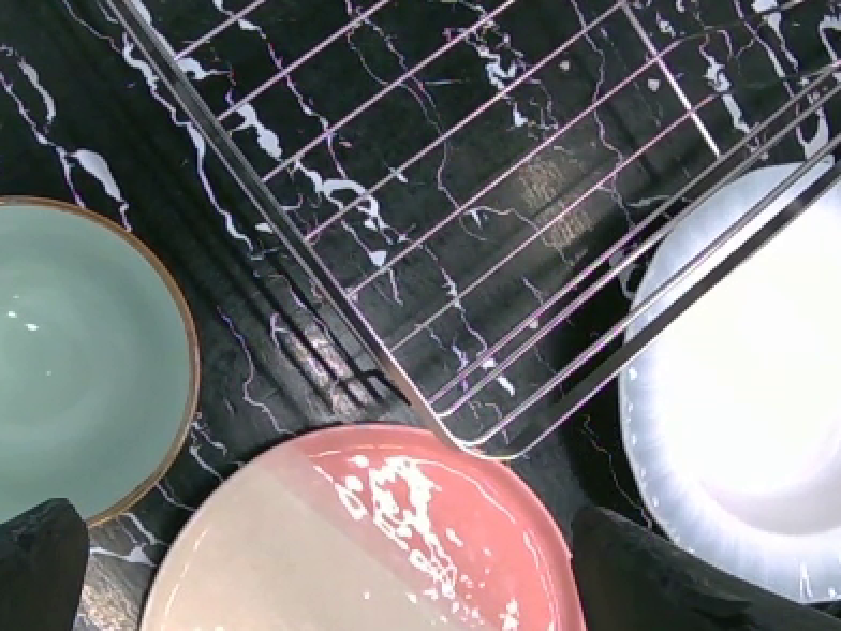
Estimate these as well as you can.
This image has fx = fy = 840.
<question>Is the small white bowl seen at (803, 419) closer to the left or right edge of the photo?</question>
<answer>Right.</answer>
<question>If air were blown at the pale green bowl seen at (22, 361) from the outside inward toward the photo's middle, which way would the pale green bowl seen at (22, 361) be pushed, left or right?</question>
<answer>Right.</answer>
